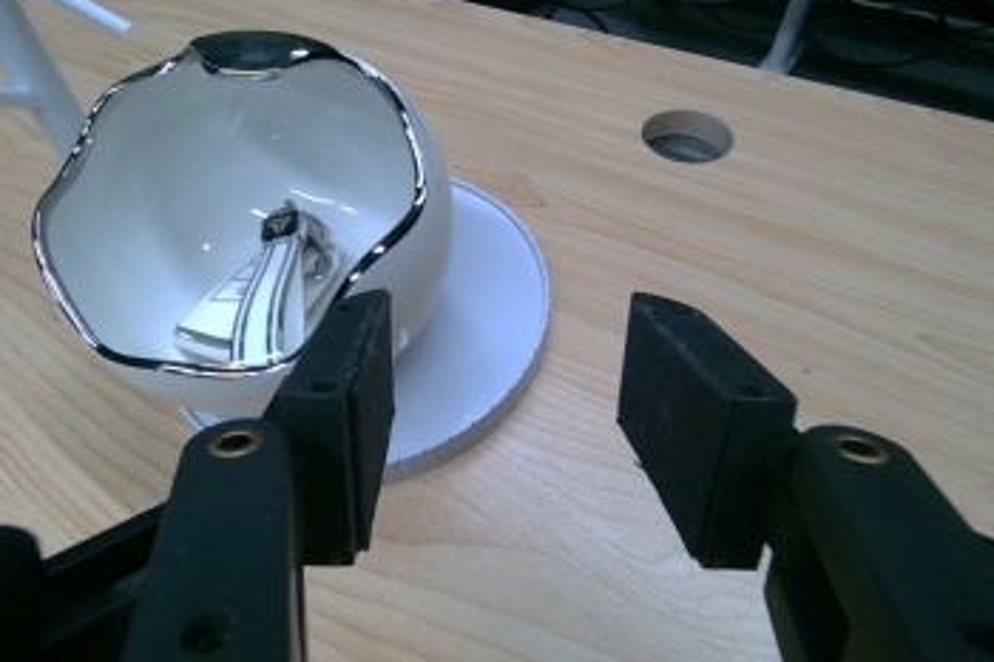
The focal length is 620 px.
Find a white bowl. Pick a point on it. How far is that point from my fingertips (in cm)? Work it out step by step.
Where the fingertips would meet: pixel (507, 356), depth ≈ 11.2 cm
White bowl: pixel (194, 274), depth ≈ 25.5 cm
Ahead = object depth - fingertip depth = 25.5 - 11.2 = 14.3 cm
Right of the fingertips ≈ -11.8 cm
Down from the fingertips ≈ -2.6 cm
Straight-line distance = √(ahead² + right² + down²) = √(14.3² + (-11.8)² + (-2.6)²) = 18.7 cm
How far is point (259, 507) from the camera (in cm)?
6.0
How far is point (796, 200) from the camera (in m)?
0.308
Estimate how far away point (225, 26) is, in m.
0.451
